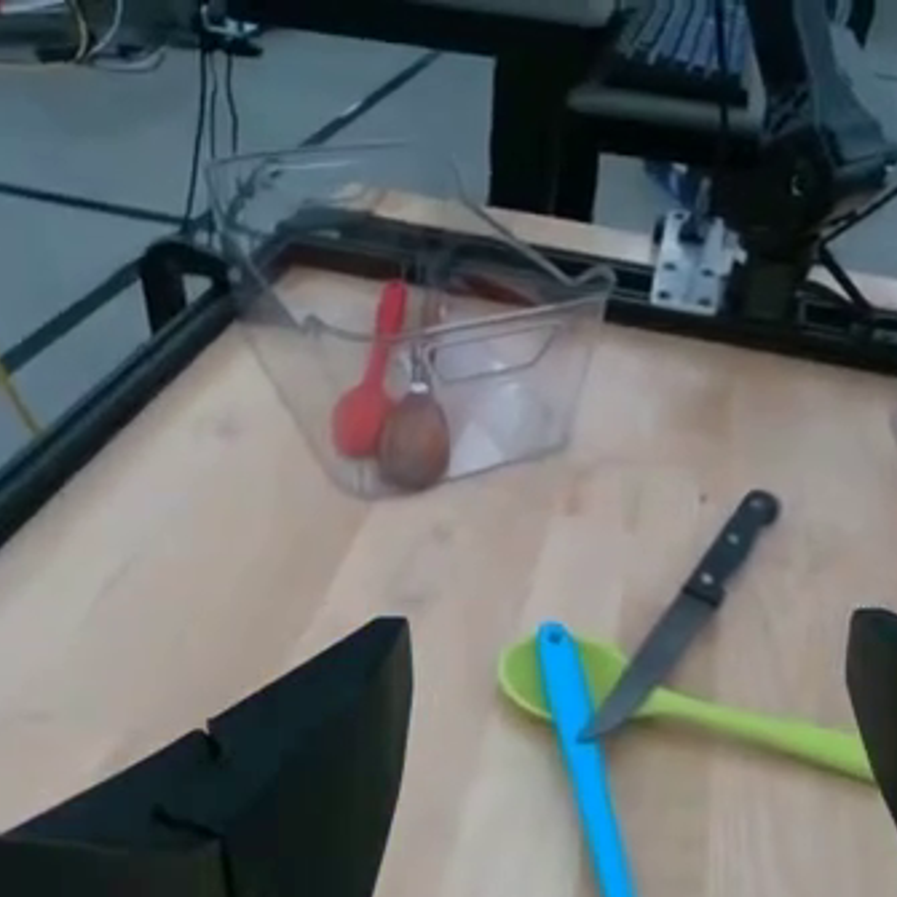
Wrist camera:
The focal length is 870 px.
[request] Straight-line distance, gripper fingertips to the black-handled knife?
[reply] 0.298m.
[request] The gripper tips — how far from the knife handle at (759, 510)?
[reply] 0.383m.
